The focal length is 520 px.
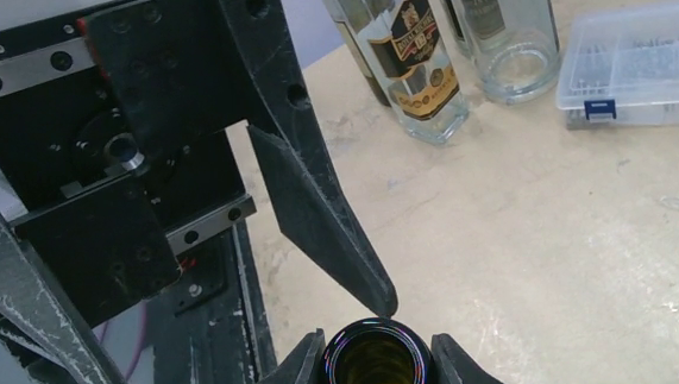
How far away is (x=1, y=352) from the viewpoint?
2.312 ft

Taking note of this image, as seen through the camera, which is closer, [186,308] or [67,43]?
[67,43]

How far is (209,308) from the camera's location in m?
0.57

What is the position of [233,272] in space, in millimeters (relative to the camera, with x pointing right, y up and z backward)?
(-118, -92, -593)

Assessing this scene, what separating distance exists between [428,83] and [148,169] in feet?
1.24

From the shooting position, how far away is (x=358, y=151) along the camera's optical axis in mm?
637

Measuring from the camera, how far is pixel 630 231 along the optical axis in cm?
40.1

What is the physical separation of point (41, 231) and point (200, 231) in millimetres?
58

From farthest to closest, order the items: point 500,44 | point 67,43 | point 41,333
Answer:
point 500,44
point 67,43
point 41,333

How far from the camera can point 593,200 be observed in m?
0.44

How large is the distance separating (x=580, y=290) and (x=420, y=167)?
0.755 ft

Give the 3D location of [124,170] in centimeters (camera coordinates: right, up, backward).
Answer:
(-7.5, 0.7, -18.9)

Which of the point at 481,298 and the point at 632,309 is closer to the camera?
the point at 632,309

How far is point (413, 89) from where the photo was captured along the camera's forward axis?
0.53 metres

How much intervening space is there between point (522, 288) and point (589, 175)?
129 millimetres

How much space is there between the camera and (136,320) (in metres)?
0.62

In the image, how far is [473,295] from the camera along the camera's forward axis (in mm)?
434

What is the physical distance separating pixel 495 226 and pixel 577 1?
345mm

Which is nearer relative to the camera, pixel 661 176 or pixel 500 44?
pixel 661 176

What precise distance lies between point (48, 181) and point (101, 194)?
0.72 inches

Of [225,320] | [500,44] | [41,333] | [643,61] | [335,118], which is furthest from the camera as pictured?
[335,118]

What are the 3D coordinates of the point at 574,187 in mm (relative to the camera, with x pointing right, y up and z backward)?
(216, 5, -455)

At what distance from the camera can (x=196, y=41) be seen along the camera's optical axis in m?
0.18
